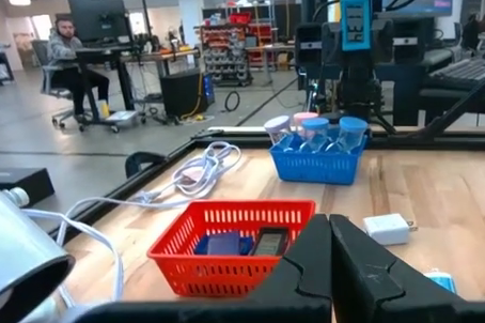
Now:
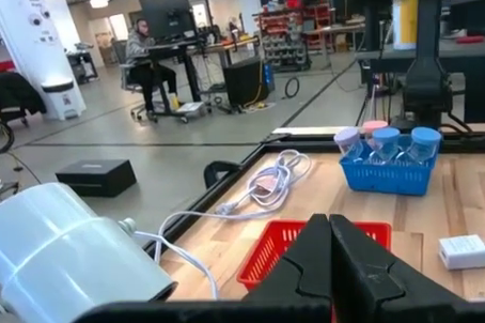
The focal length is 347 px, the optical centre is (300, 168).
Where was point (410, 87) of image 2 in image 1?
[343, 86]
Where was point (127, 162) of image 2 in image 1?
[43, 170]
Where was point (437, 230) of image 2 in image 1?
[362, 212]
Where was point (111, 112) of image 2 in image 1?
[28, 119]
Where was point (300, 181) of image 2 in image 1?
[229, 172]
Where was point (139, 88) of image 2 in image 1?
[65, 93]
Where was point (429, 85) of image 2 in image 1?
[358, 82]
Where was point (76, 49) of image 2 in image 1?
out of view
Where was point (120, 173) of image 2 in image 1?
[33, 183]
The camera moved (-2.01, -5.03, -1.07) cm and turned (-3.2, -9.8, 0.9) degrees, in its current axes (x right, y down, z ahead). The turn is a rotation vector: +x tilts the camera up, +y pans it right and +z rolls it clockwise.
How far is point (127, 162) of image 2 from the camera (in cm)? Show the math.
In image 1: (43, 170)
Lens distortion: small
Without the rotation = (43, 170) rotated by (3.2, 9.8, -0.9) degrees = (125, 155)
Disparity in y = 155 - 162 = -7 px, too small to triangulate
Estimated depth ≈ 284.9 cm
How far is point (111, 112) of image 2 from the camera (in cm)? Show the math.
In image 1: (28, 119)
Lens distortion: small
Without the rotation = (28, 119) rotated by (3.2, 9.8, -0.9) degrees = (111, 109)
Disparity in y = 109 - 112 = -3 px, too small to triangulate
Estimated depth ≈ 509.9 cm
